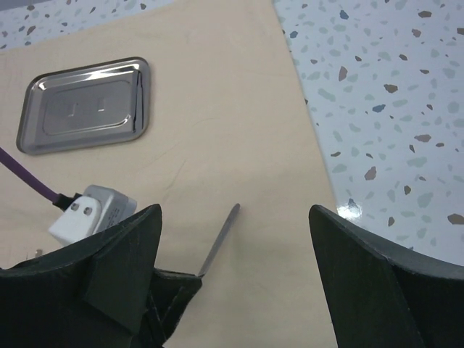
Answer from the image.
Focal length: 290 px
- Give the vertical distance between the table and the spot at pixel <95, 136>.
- It's 0.0cm up.
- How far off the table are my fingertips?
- The drop is 24.2cm.
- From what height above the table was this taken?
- It's 38.8cm up.
